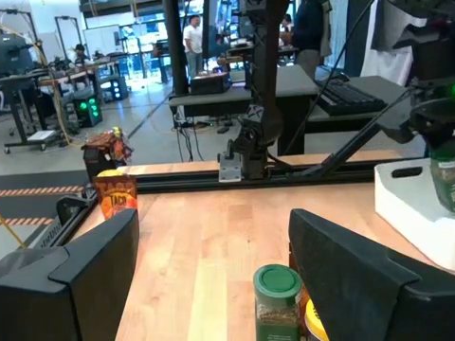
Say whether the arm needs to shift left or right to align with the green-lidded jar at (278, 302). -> Right.
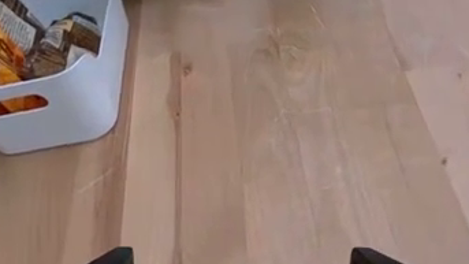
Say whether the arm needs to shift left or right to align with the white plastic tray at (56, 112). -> Left.
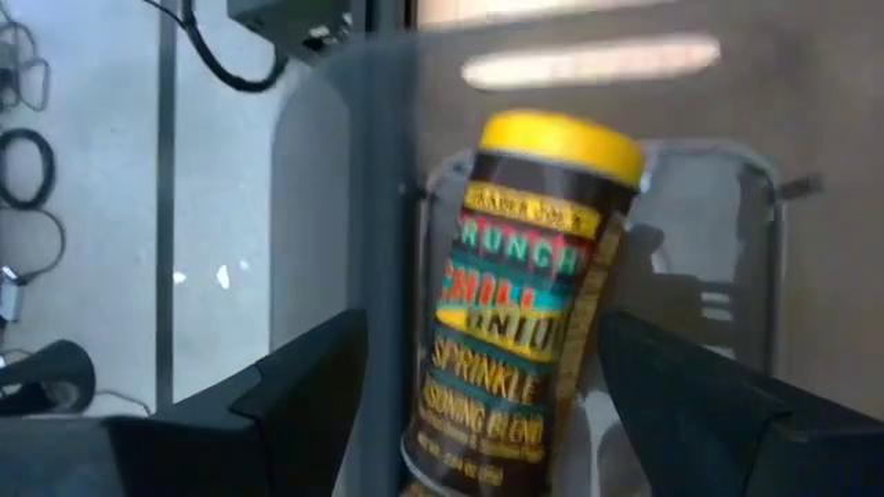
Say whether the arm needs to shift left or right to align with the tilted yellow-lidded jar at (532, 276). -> Right.
